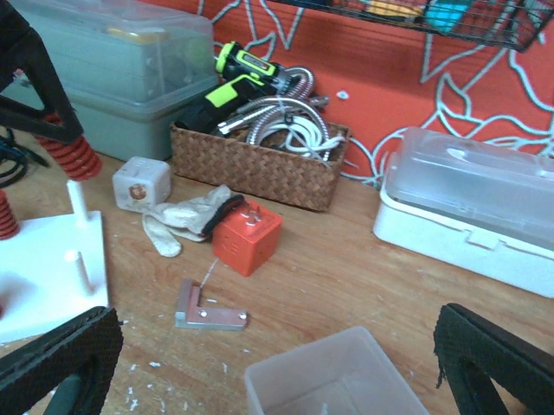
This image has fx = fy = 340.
Operator: Find which of the bare white peg at (76, 197) and the translucent bin at (333, 376) lies farther from the camera.
Robot: The bare white peg
Operator: Find which of the spot at pixel (460, 236) and the plate at (39, 268) lies farther from the camera.
Robot: The spot at pixel (460, 236)
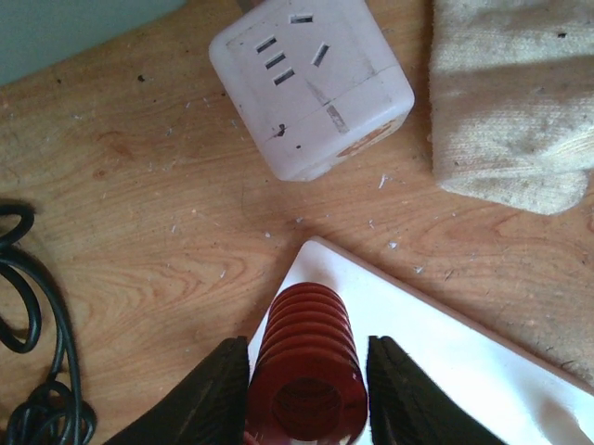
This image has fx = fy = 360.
Operator: Find which of the spot at pixel (248, 309) and the large spring at (306, 362) lies farther from the camera.
Robot: The spot at pixel (248, 309)
Operator: Find which of the white base plate at (484, 362) and the cloth glove at (510, 101) lies farther from the camera.
Robot: The white base plate
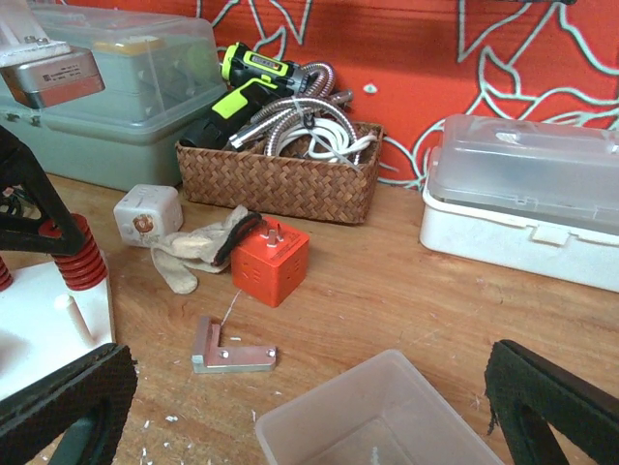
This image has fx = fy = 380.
Operator: Find which of the plate at (34, 321) and the wicker basket at (281, 178) lies farther from the camera.
Robot: The wicker basket
Operator: Find which of the spot at pixel (220, 153) and the bare white peg at (76, 314) lies farther from the camera.
Robot: The spot at pixel (220, 153)
